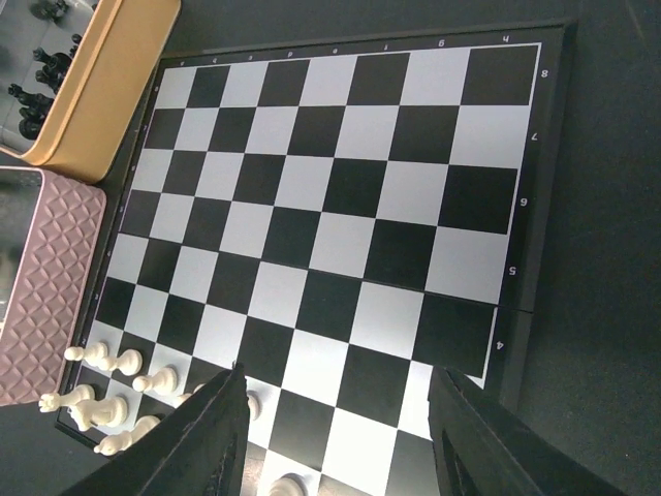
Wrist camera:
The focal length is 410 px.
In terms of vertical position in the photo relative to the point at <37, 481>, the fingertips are further up.
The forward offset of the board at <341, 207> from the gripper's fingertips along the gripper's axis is 13.4 centimeters.
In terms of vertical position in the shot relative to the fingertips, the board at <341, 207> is further up.
